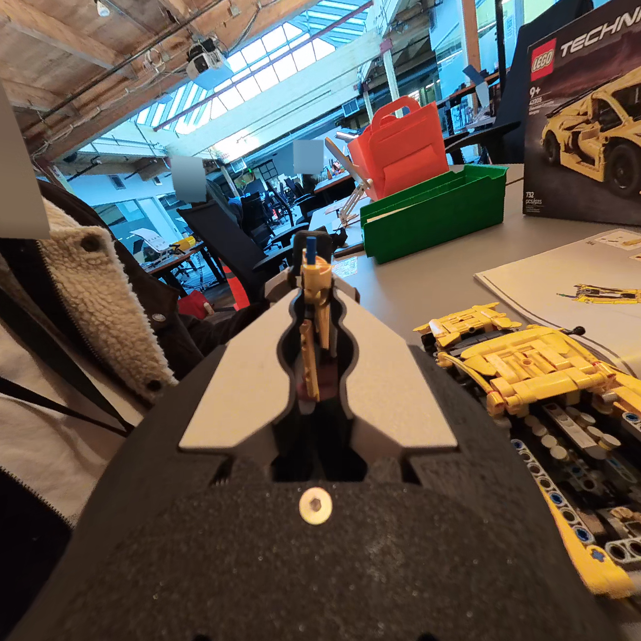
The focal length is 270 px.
In camera coordinates, the surface at <136, 25> has a depth of 3558 mm.
Behind the surface at <584, 28>, at a greater camera distance, sits the surface at <580, 1>, by 479 mm.
In the real scene, the surface at <607, 42> and the surface at <165, 443> are separated by 604 mm, point to point.
The surface at <607, 42> sits 333 mm from the camera.
Looking at the surface at <165, 443> and the surface at <626, 523>, the camera sits closer to the surface at <165, 443>.
